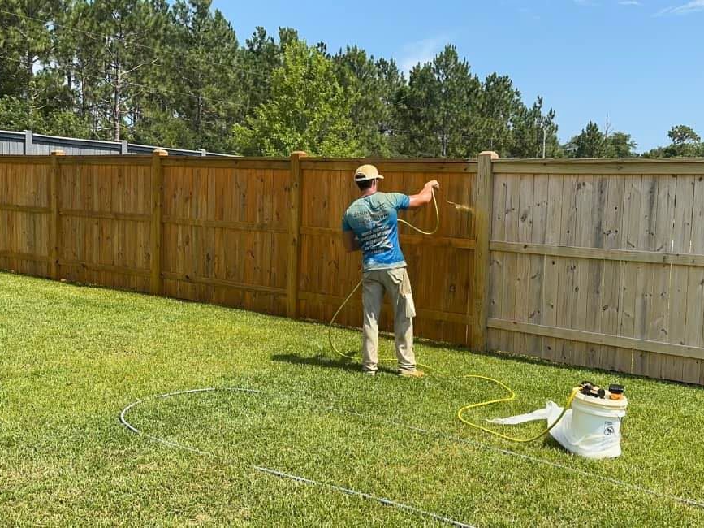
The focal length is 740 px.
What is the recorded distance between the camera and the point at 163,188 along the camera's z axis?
965cm

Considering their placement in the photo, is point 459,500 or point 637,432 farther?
point 637,432

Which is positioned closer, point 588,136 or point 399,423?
point 399,423

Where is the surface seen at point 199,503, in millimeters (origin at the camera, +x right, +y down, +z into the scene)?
(-699, 1098, 3460)

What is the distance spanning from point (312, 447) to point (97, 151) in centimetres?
1966

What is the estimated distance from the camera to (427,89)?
4139cm

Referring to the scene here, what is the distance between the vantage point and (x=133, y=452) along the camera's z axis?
4.07 meters

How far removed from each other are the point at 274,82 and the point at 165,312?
28.6 meters

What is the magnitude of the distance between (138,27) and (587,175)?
1387 inches

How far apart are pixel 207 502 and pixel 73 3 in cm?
3727

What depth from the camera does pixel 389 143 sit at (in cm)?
4232

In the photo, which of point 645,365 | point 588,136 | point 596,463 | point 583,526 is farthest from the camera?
point 588,136

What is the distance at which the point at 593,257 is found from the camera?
20.4ft

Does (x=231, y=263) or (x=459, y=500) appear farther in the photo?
(x=231, y=263)

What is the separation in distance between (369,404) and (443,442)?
0.87 meters

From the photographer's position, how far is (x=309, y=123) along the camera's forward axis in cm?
3501

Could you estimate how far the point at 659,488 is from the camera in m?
3.65

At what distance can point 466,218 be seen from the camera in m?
7.03

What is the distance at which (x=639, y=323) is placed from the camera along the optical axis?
6.01 metres

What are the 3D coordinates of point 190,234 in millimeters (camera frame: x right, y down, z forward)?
(-2010, -370, 9413)

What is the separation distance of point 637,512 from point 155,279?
7591 mm

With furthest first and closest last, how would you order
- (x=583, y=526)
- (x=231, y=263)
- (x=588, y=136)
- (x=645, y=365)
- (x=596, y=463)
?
(x=588, y=136) → (x=231, y=263) → (x=645, y=365) → (x=596, y=463) → (x=583, y=526)

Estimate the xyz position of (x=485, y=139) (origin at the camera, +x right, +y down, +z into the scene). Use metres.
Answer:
(7.50, -6.98, 41.26)
